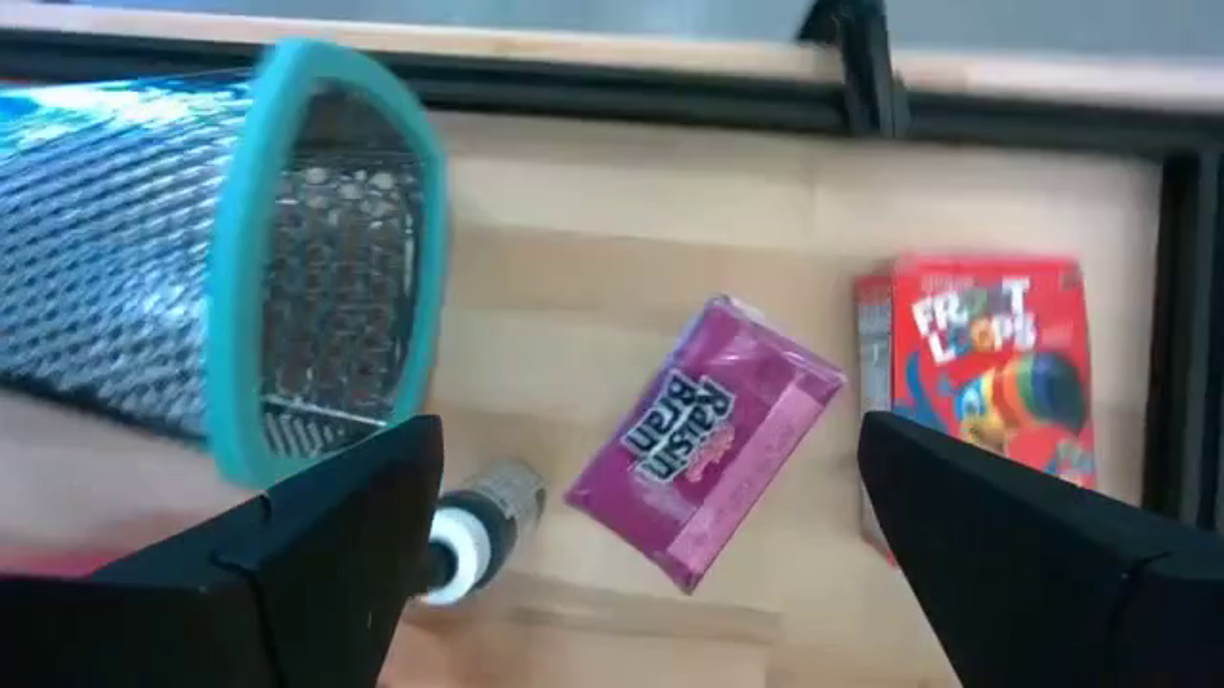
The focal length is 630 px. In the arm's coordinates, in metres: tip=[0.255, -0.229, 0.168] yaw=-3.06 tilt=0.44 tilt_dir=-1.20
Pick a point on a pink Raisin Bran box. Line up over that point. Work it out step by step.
Pink Raisin Bran box: pixel (708, 444)
Spot straight below the gripper: (676, 423)
Error right in the image ≈ 0.009 m
Error up in the image ≈ -0.005 m
Image right, in the arm's axes = (cos(yaw), sin(yaw)) = (cos(-3.06), sin(-3.06)) = (-0.997, -0.082)
Image up, in the arm's axes = (-sin(yaw), cos(yaw)) = (0.082, -0.997)
Move = error right × image right + error up × image up = 0.009 × (-0.997, -0.082) + (-0.005) × (0.082, -0.997) = (-0.009, 0.004) m
Target = tip + move = (0.255, -0.229) + (-0.009, 0.004) = (0.246, -0.225) m
Distance to move = √((-0.009)² + 0.004²) = 0.010 m
Lined up before moving (within 0.02 m)? 0.010 < 0.02, so yes
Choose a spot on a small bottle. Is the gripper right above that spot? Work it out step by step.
Small bottle: pixel (469, 536)
Spot straight below the gripper: (676, 423)
Error right in the image ≈ -0.066 m
Error up in the image ≈ -0.038 m
Image right, in the arm's axes = (cos(yaw), sin(yaw)) = (cos(-3.06), sin(-3.06)) = (-0.997, -0.082)
Image up, in the arm's axes = (-sin(yaw), cos(yaw)) = (0.082, -0.997)
Move = error right × image right + error up × image up = -0.066 × (-0.997, -0.082) + (-0.038) × (0.082, -0.997) = (0.063, 0.043) m
Target = tip + move = (0.255, -0.229) + (0.063, 0.043) = (0.318, -0.186) m
Distance to move = √(0.063² + 0.043²) = 0.076 m
Lined up (within 0.02 m)? 0.076 ≥ 0.02, so no
